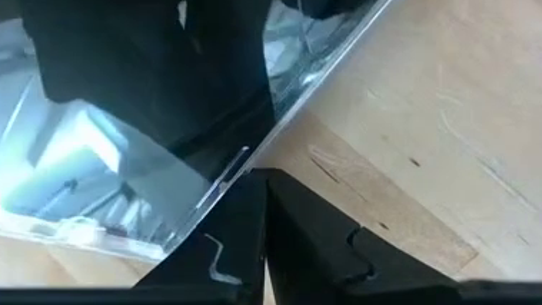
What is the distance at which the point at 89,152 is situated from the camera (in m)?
0.110

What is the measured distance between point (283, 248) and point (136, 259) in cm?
5.0

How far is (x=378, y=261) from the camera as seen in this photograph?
0.220 ft

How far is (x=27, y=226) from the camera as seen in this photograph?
12.3 cm

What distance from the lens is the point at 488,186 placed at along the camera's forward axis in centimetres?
9.4

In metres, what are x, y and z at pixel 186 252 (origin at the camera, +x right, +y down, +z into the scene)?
(-0.012, 0.014, 0.068)

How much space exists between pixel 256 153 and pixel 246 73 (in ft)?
0.058

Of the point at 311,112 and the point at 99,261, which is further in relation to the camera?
the point at 99,261

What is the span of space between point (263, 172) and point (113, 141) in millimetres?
37

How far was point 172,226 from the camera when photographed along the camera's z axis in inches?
4.45

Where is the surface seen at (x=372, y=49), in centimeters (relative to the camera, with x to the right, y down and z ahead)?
(1.9, -2.0, 9.0)

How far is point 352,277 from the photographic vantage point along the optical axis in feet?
0.207

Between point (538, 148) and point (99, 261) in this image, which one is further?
point (99, 261)

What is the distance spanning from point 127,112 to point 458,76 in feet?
0.230

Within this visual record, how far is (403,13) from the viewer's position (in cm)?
8.6

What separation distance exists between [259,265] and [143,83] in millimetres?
54

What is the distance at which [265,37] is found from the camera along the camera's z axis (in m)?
0.094

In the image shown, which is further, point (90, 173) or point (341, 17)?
point (90, 173)

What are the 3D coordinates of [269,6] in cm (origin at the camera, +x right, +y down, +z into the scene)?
(0.0, -2.9, 9.2)

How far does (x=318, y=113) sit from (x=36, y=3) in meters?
0.068

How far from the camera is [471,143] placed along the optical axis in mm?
93
